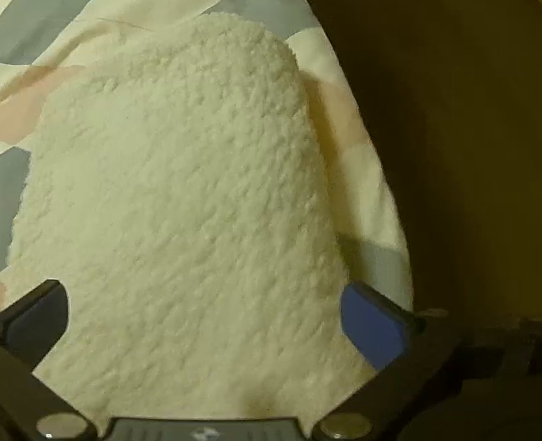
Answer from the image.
For this image, determine the depth of the point at (219, 115). [cm] The range from the camera to the point at (219, 115) is 30 cm.
How far apart are the dark floor located at (507, 146) and the point at (10, 4) in real space, point to point (cm)? The estimated distance from the point at (10, 4) to the dark floor located at (507, 146) is 99 cm.
What's nearer the camera in this picture, the dark floor located at (507, 146) or the folded cream fleece garment located at (176, 198)? Measured from the camera, the closer of the dark floor located at (507, 146) and the folded cream fleece garment located at (176, 198) is the folded cream fleece garment.
For the point at (10, 4) and the point at (420, 120), which is farther from the camera? Depth comparison of the point at (10, 4) and the point at (420, 120): the farther is the point at (420, 120).
Check: the point at (339, 280) nearer than 34 cm to camera? Yes or no? Yes
How far from the folded cream fleece garment located at (176, 198) is the point at (339, 280) (cm)? The distance separating the point at (339, 280) and the folded cream fleece garment located at (176, 198) is roughly 10 cm.
From the point at (219, 115), how far is the point at (188, 30) (cm)? The real-world distance between the point at (219, 115) and the point at (188, 30) is approximately 9 cm.
Estimate depth: the point at (519, 140). [cm] The camera is separated from the point at (519, 140) by 99 cm.
